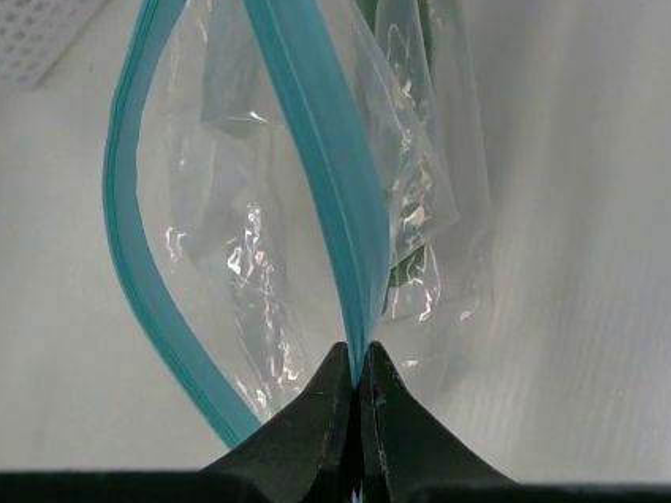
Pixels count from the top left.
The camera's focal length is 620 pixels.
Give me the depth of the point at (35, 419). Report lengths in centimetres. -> 40.3 cm
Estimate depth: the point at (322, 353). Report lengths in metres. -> 0.317 m
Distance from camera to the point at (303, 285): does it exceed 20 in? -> no
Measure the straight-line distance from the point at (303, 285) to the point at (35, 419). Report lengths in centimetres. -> 21.4 cm
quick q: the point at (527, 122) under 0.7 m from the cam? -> yes
